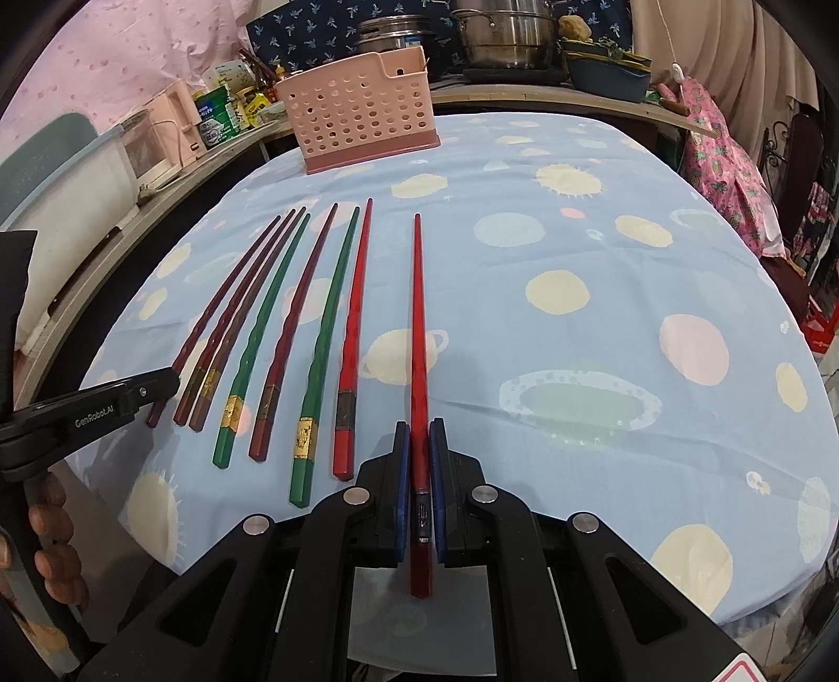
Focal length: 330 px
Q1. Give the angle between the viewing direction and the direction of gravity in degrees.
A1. 41

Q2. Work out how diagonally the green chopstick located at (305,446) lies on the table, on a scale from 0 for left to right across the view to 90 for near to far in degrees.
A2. 86

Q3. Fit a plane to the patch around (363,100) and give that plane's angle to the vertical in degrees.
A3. 1

